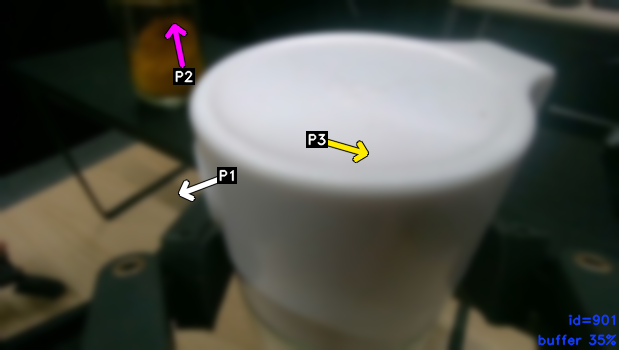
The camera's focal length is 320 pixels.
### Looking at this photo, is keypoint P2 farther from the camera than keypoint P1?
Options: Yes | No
No

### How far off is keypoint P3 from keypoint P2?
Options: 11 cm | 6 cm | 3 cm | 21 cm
21 cm

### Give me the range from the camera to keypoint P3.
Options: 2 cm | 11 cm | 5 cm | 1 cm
5 cm

